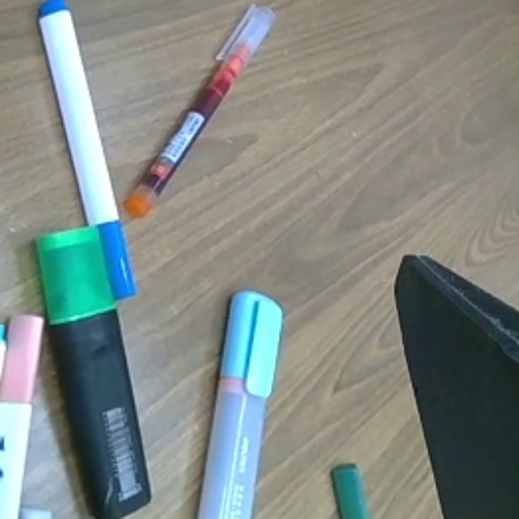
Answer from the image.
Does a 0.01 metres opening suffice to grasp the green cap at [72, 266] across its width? no
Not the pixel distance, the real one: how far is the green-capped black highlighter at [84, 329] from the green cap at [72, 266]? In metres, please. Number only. 0.023
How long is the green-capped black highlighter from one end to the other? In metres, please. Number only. 0.105
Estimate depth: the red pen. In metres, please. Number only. 0.394
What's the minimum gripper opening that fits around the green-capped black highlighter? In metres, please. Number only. 0.024
